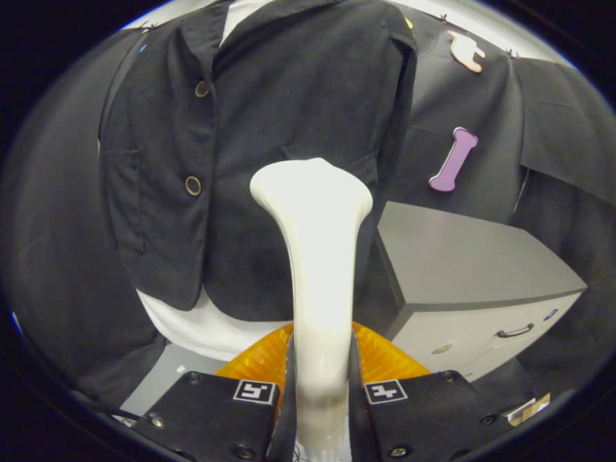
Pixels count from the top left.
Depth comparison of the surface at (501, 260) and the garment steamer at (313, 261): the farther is the surface at (501, 260).
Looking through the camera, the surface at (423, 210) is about four hundred one millimetres away.
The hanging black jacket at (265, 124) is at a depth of one hundred ninety millimetres.
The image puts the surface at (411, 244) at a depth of two hundred sixty-three millimetres.
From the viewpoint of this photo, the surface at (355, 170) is two hundred twenty-one millimetres away.
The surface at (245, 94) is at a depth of one hundred seventy-five millimetres.
